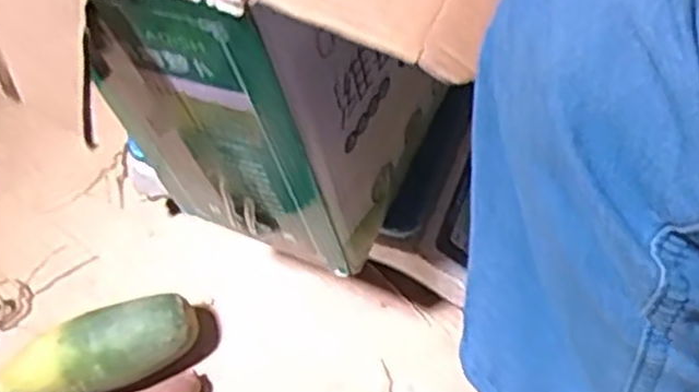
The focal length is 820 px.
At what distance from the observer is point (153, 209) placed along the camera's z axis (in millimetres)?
713

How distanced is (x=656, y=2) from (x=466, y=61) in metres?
0.12

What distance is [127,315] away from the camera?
616 millimetres

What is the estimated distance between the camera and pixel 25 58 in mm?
388

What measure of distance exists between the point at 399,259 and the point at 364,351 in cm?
8.8

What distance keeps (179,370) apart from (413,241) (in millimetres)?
209

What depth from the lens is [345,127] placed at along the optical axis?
0.44m

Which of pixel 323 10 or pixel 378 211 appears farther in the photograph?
pixel 378 211

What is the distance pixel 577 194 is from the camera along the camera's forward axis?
0.767 ft

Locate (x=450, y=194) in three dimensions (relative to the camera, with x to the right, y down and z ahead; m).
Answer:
(0.075, -0.001, 0.601)

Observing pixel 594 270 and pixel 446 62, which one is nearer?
pixel 594 270

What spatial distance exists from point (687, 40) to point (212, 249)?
1.762 ft

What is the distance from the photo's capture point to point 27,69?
392 mm

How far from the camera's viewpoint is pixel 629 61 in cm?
20.4

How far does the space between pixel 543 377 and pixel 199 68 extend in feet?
0.70

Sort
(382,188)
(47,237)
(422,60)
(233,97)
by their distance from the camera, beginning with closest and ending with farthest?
(422,60) → (233,97) → (382,188) → (47,237)

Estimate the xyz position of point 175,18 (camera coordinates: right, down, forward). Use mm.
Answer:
(-70, -72, 337)

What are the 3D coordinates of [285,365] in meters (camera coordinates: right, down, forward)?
(-0.047, 0.129, 0.643)

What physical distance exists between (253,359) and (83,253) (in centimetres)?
17.3

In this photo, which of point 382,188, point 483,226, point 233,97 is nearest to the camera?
point 483,226

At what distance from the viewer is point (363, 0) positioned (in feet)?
1.04

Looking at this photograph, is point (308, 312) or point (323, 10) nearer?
point (323, 10)

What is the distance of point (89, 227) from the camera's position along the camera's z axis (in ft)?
2.35
